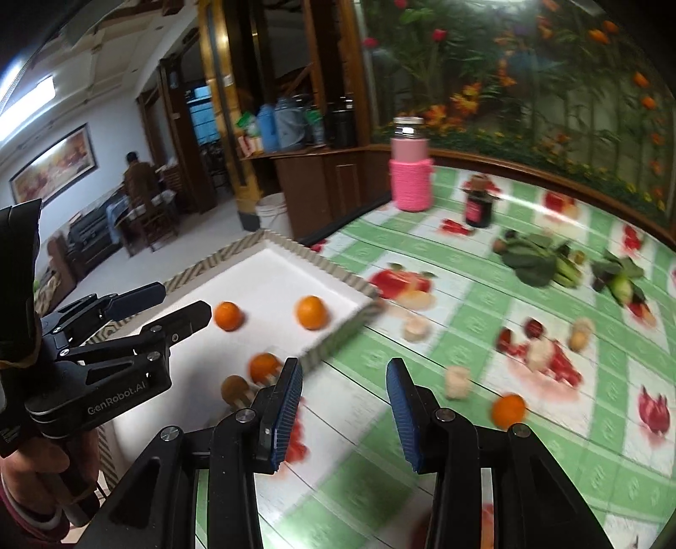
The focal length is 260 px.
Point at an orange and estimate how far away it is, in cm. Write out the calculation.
Location: (311, 309)
Edge pixels: (303, 297), (319, 328)
Span in the image = √((319 − 303)² + (328 − 297)²) = 35 px
True span ≈ 3.6 cm
Distance from the camera = focal length × true span / span in the image = 260 × 3.6 / 35 = 26.7 cm
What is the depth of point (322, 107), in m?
1.235
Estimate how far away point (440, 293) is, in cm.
29.9
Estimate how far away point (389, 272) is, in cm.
34.0
